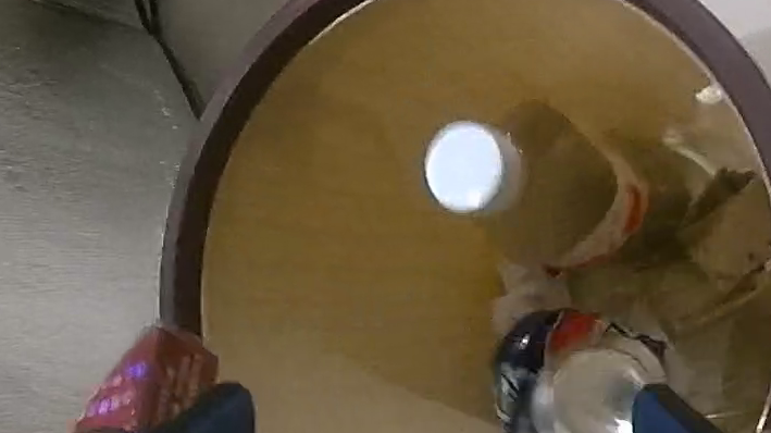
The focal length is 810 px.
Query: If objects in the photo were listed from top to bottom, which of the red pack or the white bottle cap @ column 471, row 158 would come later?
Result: The red pack
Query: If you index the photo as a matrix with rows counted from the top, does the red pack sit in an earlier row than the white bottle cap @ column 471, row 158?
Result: No
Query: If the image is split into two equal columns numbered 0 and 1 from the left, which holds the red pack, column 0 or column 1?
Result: Column 0
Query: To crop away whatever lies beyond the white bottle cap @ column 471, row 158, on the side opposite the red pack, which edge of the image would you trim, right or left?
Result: Right
